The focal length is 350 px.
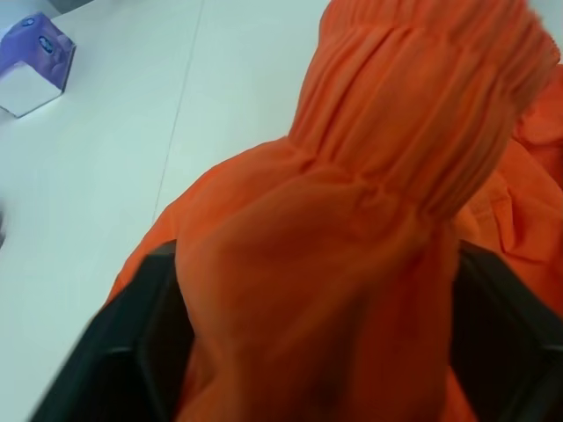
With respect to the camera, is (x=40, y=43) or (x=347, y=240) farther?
(x=40, y=43)

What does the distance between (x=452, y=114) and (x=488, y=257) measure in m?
0.030

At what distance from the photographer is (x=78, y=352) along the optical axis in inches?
2.38

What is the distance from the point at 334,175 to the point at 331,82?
2.1 cm

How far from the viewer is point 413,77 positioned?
0.222 feet

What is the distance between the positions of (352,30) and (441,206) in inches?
1.69

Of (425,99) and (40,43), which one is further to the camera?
(40,43)

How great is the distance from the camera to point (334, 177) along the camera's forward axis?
0.069 m

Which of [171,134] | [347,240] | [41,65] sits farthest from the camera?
[41,65]

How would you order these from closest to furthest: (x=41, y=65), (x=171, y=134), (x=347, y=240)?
(x=347, y=240) < (x=171, y=134) < (x=41, y=65)

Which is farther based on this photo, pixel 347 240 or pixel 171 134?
pixel 171 134

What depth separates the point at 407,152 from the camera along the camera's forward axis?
67 mm

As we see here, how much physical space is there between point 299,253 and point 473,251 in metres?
0.037

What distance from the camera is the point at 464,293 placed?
72mm

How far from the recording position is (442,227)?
2.82 inches

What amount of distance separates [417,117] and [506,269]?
0.116 ft

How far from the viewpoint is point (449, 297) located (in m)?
0.074

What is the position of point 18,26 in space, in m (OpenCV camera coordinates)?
(-0.397, -0.285, 0.524)

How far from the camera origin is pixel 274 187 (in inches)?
2.70

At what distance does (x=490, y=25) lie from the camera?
68 millimetres

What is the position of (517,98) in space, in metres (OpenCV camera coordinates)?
(0.050, -0.025, 0.073)

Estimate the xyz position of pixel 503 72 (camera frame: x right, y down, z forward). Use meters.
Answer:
(0.045, -0.029, 0.070)
